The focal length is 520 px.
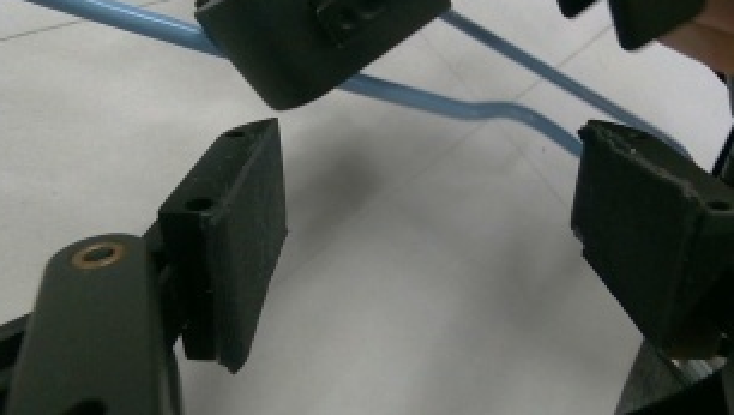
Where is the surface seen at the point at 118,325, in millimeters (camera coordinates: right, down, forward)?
(-29, 14, 63)

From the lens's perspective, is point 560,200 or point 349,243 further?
point 560,200

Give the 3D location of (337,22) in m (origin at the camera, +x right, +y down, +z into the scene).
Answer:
(-0.005, -0.032, 0.090)

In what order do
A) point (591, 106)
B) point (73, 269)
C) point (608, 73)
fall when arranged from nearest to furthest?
1. point (73, 269)
2. point (591, 106)
3. point (608, 73)

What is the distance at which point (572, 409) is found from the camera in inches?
6.79

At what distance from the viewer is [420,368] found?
6.00 inches

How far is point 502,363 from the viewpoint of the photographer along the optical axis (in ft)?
0.549

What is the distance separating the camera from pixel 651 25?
0.304ft

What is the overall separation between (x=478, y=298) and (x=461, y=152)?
0.197ft

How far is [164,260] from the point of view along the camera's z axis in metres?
0.081

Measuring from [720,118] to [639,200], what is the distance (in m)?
0.325

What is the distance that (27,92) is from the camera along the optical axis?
5.30 inches

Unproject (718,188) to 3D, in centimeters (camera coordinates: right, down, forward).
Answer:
(5.6, -0.3, 7.9)

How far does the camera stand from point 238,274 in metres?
0.086

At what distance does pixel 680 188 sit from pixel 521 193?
132mm

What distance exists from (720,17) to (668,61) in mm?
279

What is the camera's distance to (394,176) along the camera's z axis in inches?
7.12

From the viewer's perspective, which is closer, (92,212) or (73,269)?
(73,269)

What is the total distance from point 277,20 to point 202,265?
0.139ft

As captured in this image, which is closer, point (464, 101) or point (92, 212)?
point (92, 212)

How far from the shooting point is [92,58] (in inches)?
5.79

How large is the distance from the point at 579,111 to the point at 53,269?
0.815 feet

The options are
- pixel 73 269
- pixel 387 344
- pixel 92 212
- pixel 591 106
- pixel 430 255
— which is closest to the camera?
pixel 73 269
